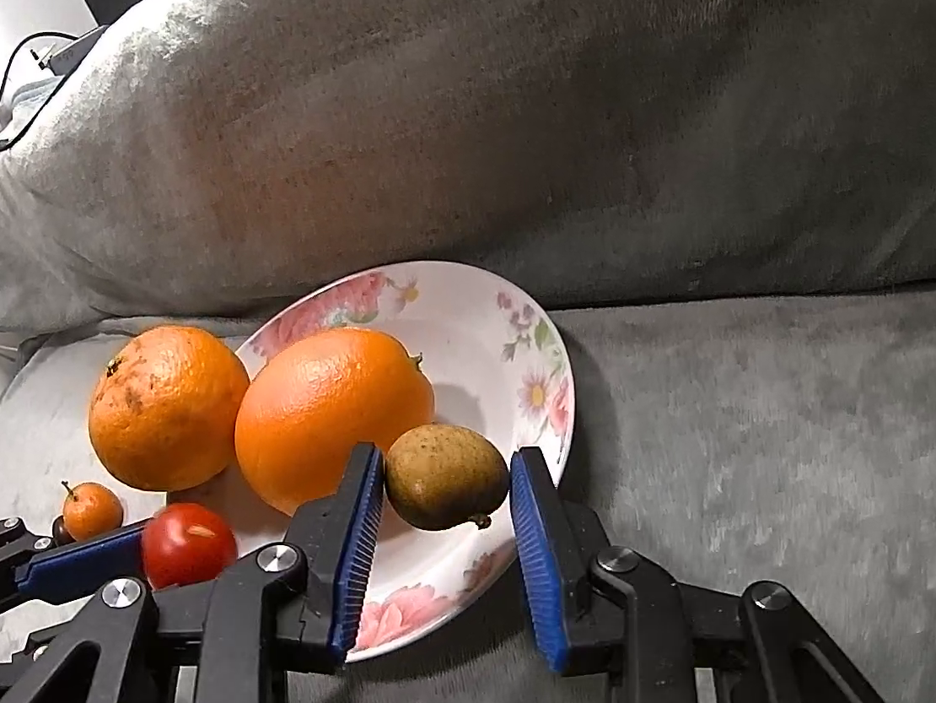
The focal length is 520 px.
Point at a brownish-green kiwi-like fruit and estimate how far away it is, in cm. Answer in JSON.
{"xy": [447, 489], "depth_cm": 11.2}
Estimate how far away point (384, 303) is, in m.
0.248
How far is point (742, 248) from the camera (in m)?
0.182
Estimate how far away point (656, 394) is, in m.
0.186
